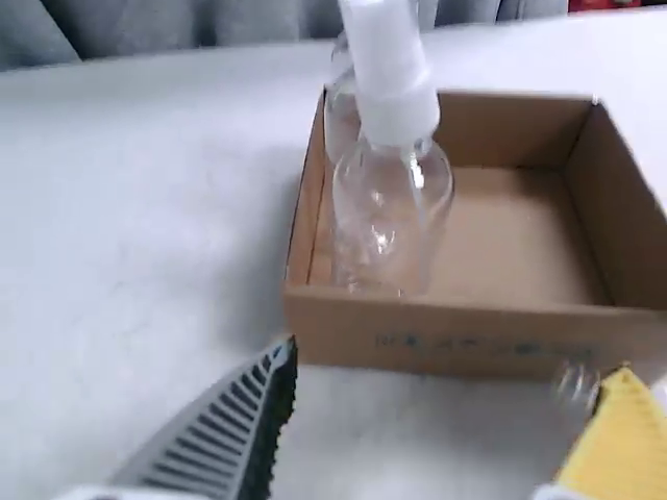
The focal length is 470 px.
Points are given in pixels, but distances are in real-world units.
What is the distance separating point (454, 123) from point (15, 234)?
258mm

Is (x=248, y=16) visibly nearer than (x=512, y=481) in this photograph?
No

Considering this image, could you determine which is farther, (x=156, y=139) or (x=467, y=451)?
(x=156, y=139)

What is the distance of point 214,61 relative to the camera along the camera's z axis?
0.389 m

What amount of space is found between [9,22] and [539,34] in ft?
1.463

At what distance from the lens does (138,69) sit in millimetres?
380

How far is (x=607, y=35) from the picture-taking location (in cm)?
43.9

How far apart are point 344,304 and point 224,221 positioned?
0.120 meters

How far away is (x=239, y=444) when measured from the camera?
0.086 meters

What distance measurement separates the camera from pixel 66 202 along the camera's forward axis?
275mm

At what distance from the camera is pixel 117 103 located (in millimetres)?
346

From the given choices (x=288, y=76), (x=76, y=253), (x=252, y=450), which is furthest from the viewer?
(x=288, y=76)

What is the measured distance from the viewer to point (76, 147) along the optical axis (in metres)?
0.310

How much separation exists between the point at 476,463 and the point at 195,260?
0.164 meters

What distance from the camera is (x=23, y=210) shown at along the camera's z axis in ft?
0.886

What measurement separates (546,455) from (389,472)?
0.062 m

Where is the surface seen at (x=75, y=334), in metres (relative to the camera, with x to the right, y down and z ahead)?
(-0.119, 0.038, 0.218)

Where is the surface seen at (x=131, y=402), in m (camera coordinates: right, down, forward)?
(-0.085, 0.063, 0.198)

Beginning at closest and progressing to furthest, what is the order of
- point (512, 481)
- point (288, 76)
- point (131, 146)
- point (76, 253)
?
point (512, 481)
point (76, 253)
point (131, 146)
point (288, 76)

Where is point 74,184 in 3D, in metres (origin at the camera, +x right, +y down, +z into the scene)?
(-0.157, -0.040, 0.286)

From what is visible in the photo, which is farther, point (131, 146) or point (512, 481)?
point (131, 146)

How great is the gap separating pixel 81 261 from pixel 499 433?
0.713 feet

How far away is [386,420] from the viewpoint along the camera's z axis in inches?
7.67
